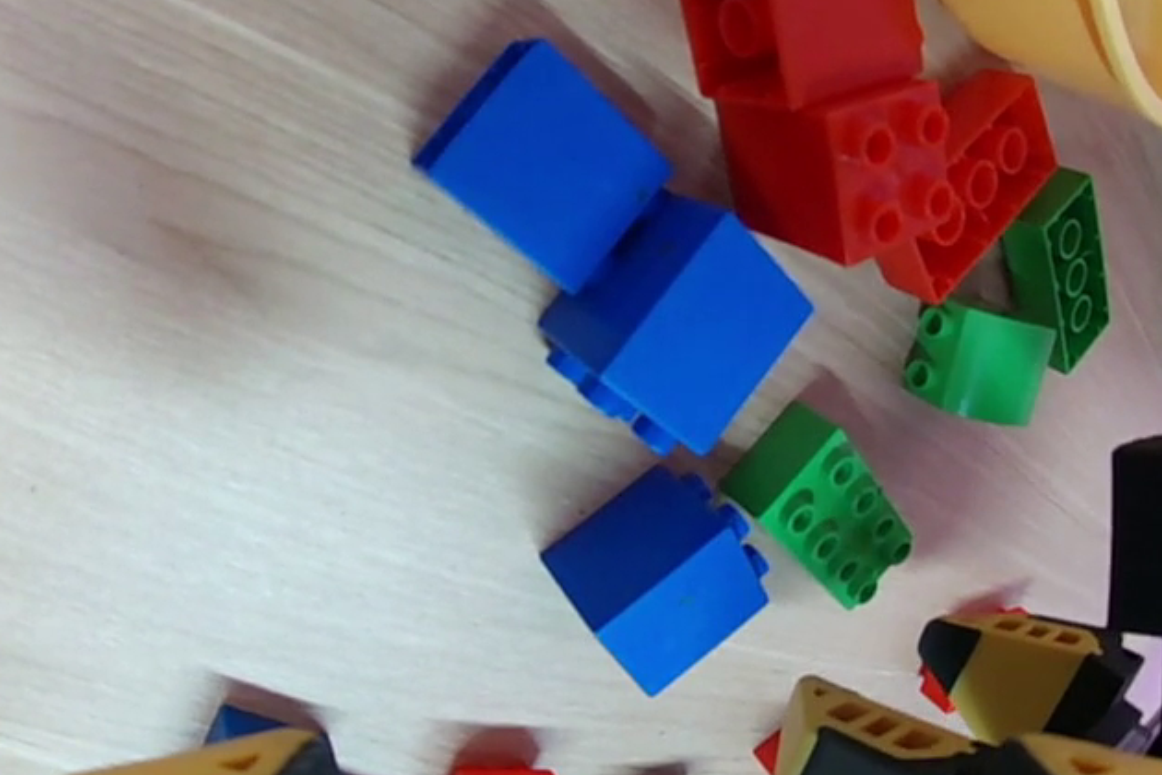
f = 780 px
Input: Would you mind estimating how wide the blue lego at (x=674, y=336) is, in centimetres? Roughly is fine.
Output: I'd put it at 4 centimetres.
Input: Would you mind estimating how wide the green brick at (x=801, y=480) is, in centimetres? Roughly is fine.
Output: I'd put it at 3 centimetres.
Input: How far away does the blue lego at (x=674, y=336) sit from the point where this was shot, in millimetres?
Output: Looks like 141 millimetres.
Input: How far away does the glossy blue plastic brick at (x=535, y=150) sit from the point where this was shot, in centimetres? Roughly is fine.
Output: About 13 centimetres from the camera.
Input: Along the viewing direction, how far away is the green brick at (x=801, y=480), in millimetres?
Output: It's about 193 millimetres away.
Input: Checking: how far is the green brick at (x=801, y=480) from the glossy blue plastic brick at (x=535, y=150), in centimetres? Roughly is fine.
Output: Just about 11 centimetres.
